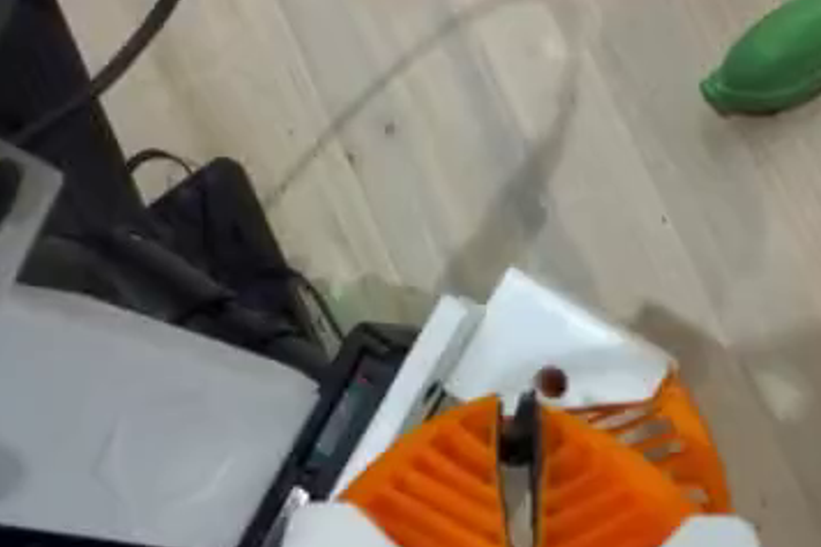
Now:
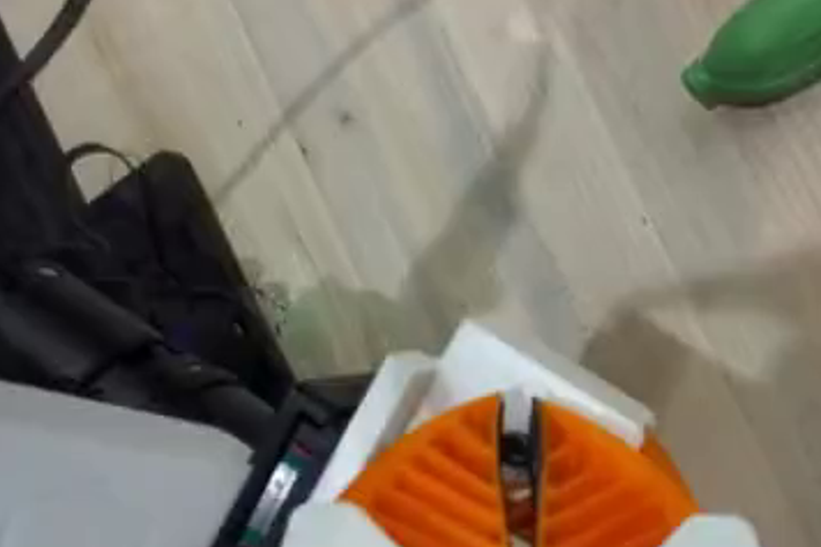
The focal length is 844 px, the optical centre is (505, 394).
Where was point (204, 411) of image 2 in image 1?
[275, 355]
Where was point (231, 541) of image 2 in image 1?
[300, 461]
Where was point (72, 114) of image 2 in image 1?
[136, 125]
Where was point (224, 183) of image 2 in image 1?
[275, 187]
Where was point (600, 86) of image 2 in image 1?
[625, 98]
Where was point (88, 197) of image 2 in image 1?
[147, 200]
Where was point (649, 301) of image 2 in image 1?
[667, 291]
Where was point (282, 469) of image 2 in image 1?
[346, 398]
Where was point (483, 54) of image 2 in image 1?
[517, 69]
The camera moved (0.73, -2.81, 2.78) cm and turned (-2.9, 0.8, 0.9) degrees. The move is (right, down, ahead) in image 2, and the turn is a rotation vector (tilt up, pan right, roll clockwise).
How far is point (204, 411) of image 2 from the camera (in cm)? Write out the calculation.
In image 1: (275, 355)
Lens distortion: small
Corrected for the turn = (275, 355) rotated by (2.9, -0.8, -0.9) degrees = (261, 316)
Disparity in y = 316 - 411 = -95 px
Pixels from centre = 316 - 394 = -78 px
Depth = (focal length * move down - pixels from centre * move ahead) / disparity = (844 * (-2.81) - (-78) * 2.78) / (-95) = (-2371.64 - (-216.84)) / (-95) = -2154.8 / (-95) = 22.7 cm
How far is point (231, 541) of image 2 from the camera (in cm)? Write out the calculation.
In image 1: (300, 461)
Lens distortion: small
Corrected for the turn = (300, 461) rotated by (2.9, -0.8, -0.9) degrees = (289, 422)
Disparity in y = 422 - 541 = -119 px
Pixels from centre = 422 - 394 = 28 px
Depth = (focal length * move down - pixels from centre * move ahead) / disparity = (844 * (-2.81) - 28 * 2.78) / (-119) = (-2371.64 - 77.84) / (-119) = -2449.48 / (-119) = 20.6 cm
